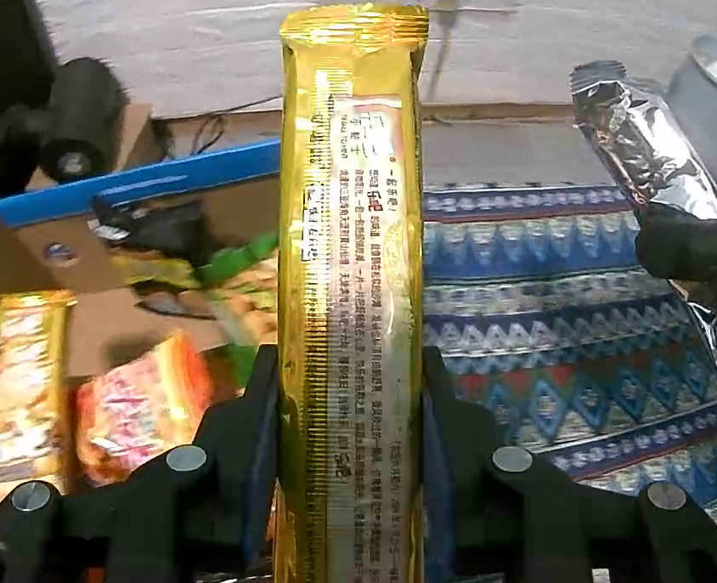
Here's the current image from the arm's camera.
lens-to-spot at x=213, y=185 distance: 29.7 cm.
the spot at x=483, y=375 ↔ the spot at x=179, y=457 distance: 28.0 cm.
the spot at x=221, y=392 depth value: 22.8 cm.
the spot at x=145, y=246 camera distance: 27.8 cm.
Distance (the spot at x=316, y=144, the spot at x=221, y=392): 14.8 cm.
